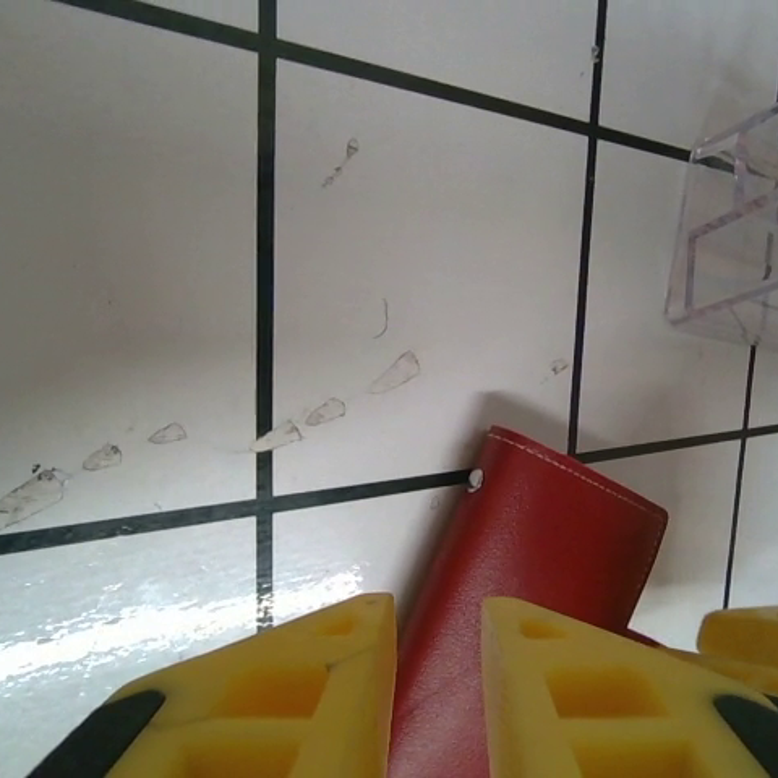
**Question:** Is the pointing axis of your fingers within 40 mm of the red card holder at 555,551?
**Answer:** No

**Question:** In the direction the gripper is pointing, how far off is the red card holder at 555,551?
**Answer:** 70 mm ahead.

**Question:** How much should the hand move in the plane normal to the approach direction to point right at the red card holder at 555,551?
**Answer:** Move 33 mm to the right and 46 mm down.

